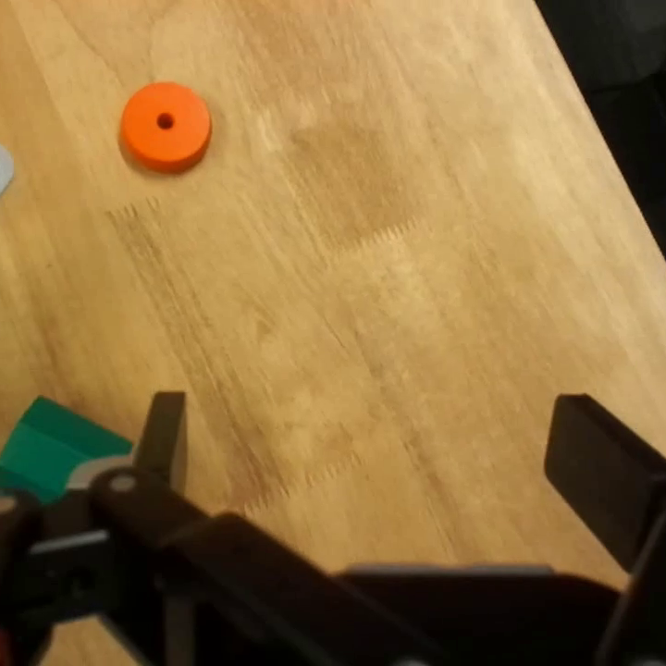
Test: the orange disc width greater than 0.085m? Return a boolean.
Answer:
False
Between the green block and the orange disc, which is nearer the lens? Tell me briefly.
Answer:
Should be the green block.
